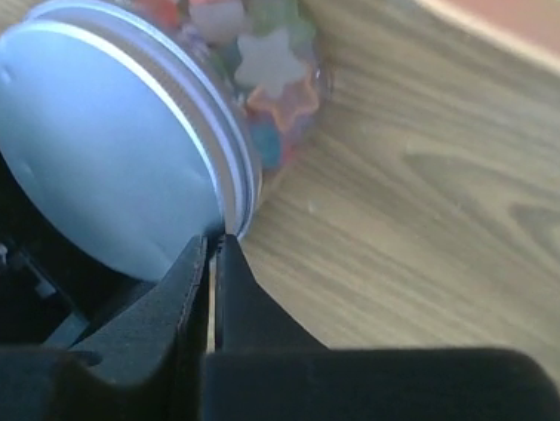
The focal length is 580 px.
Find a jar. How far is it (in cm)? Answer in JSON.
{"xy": [148, 105], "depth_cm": 13.5}
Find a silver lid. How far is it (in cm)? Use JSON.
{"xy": [119, 137], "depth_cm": 14.6}
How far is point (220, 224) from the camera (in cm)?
14.4
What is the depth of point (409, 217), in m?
0.20
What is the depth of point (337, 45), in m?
0.18
